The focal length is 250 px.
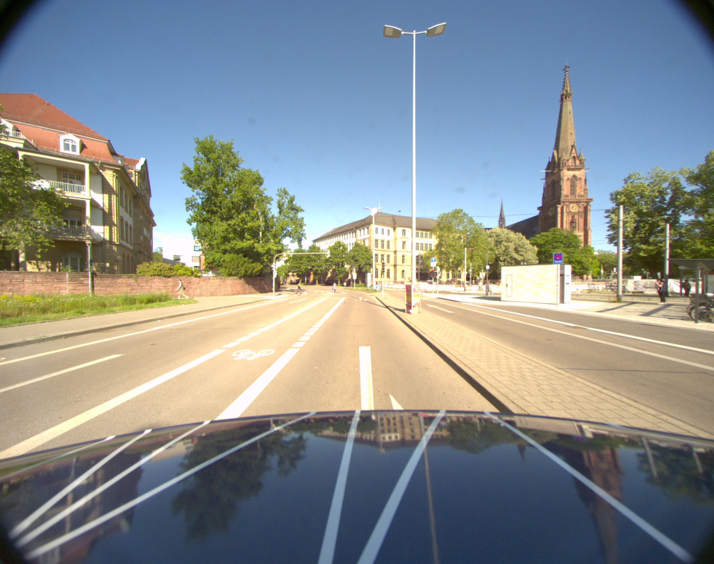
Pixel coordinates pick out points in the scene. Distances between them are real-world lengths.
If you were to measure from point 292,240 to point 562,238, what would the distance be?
274ft

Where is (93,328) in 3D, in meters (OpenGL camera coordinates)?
(-10.11, -1.67, -9.57)

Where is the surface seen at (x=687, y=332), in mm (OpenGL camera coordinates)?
(10912, -1572, -8311)

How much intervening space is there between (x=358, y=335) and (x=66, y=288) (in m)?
25.2

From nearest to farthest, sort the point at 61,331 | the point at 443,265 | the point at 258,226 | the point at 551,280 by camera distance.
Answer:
the point at 61,331 → the point at 551,280 → the point at 258,226 → the point at 443,265

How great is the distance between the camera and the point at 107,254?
29556mm

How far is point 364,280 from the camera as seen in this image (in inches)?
3113

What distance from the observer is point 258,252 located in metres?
32.9

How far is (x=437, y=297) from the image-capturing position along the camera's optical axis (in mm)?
27336

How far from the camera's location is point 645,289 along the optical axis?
31.2 m

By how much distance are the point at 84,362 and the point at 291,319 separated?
6.81 meters

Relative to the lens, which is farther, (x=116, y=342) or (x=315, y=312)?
(x=315, y=312)

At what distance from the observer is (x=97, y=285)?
66.9 ft

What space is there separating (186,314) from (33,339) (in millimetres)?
6119

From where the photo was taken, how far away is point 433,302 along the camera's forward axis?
20.4 m

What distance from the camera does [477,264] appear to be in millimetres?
60817

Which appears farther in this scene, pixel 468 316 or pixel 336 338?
pixel 468 316

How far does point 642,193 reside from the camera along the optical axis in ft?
135

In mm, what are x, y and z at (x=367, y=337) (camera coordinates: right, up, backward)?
(273, -1603, -7623)

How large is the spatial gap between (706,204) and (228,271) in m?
71.1

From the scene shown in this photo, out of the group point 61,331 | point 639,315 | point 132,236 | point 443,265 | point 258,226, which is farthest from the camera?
point 443,265

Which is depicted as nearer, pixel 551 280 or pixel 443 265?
pixel 551 280

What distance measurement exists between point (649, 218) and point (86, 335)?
7088cm
